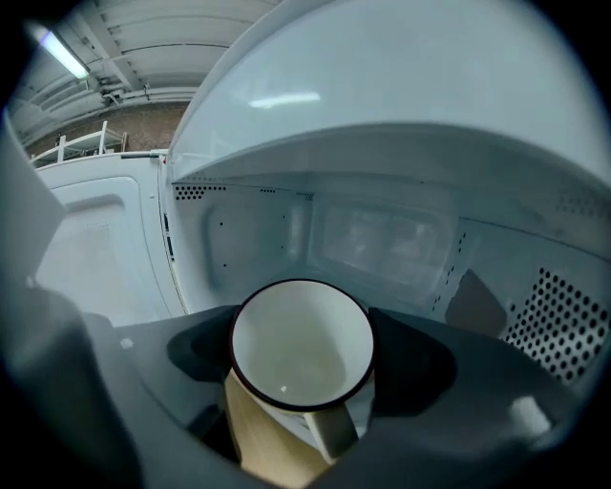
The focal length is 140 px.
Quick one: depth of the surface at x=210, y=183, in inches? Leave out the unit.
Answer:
5.7
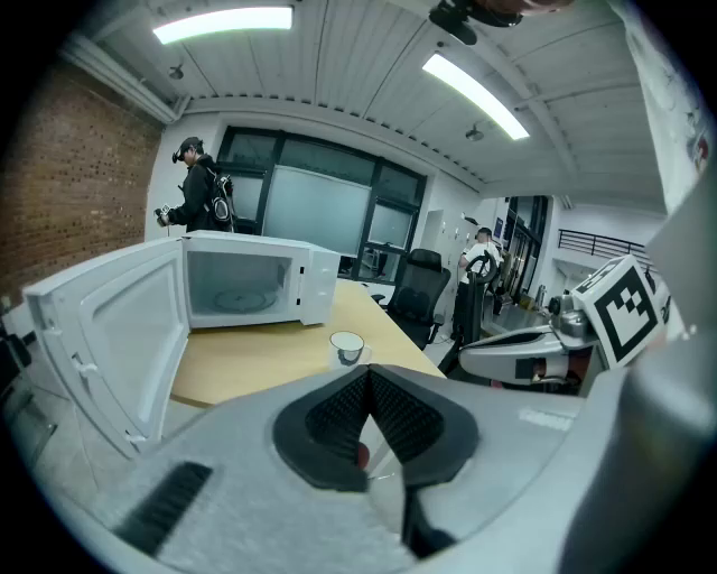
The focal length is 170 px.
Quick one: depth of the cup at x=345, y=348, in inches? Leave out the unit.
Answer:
14.0
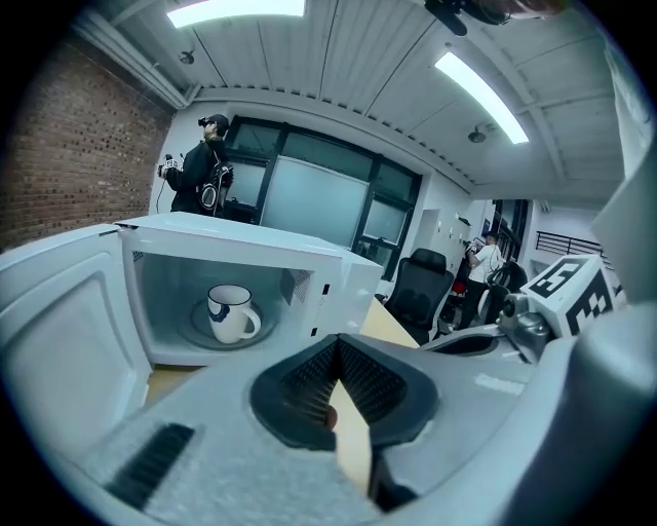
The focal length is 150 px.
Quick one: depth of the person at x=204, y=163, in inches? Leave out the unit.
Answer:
32.2
